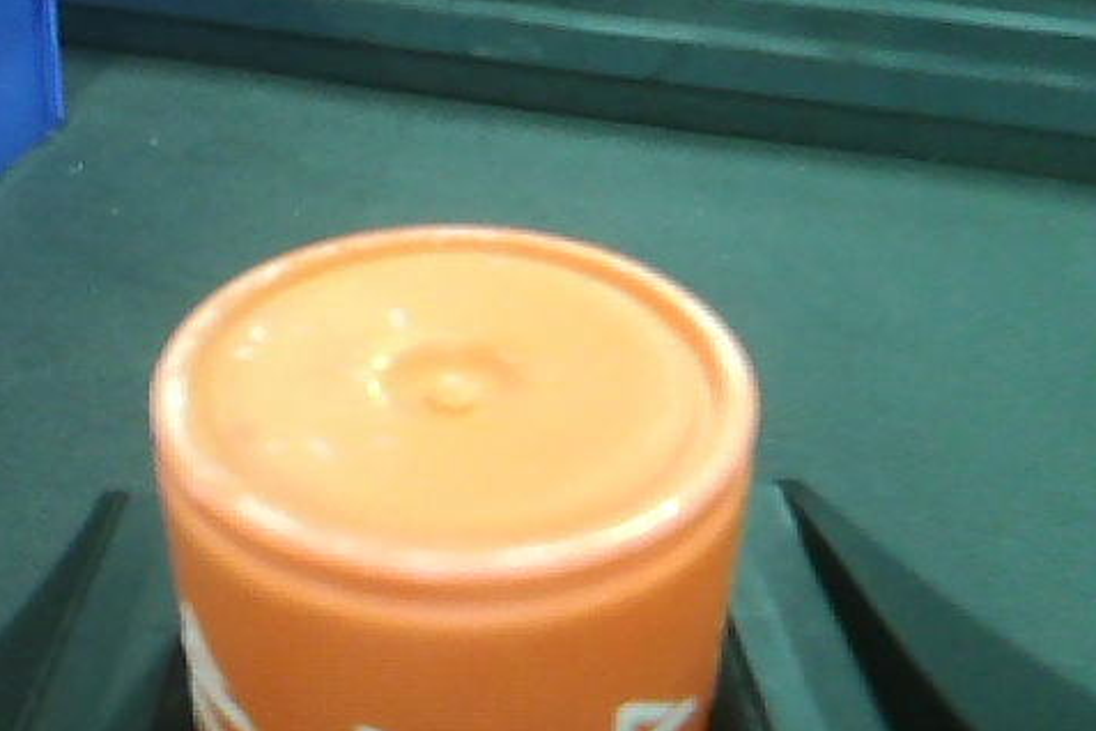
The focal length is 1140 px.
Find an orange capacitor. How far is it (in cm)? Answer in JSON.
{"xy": [458, 431], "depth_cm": 8.5}
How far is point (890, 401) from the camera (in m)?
0.647
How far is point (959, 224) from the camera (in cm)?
84.5
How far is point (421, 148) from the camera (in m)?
0.905
